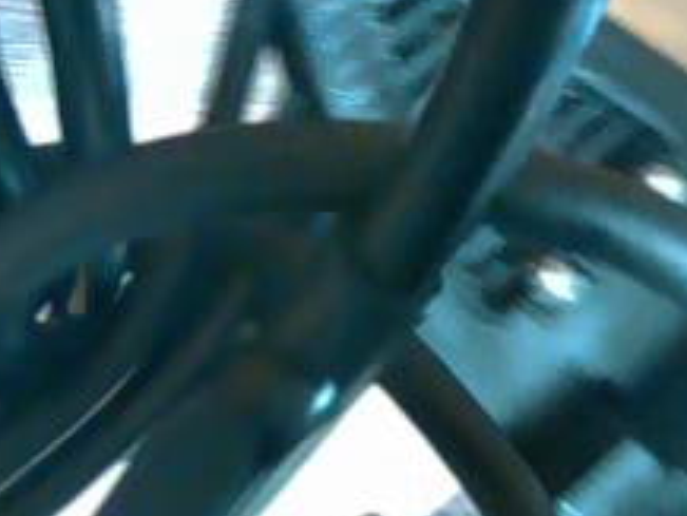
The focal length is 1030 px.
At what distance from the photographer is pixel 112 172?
0.324ft

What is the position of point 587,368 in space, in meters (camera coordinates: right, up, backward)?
(0.032, -0.015, -0.133)

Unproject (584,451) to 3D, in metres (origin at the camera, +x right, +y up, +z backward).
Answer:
(0.030, -0.025, -0.128)

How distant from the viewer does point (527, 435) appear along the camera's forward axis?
132 mm

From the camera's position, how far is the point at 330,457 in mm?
453

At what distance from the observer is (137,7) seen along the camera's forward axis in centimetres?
20.4

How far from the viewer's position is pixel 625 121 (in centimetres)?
14.0

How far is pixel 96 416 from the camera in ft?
0.370

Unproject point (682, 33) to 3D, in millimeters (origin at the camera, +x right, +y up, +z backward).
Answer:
(165, 112, -491)

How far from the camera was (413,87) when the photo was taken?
13.5 centimetres

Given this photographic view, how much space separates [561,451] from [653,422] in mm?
13

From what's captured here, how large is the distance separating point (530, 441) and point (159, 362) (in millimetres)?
48

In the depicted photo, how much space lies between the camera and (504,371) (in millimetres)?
133

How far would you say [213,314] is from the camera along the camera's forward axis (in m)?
0.109
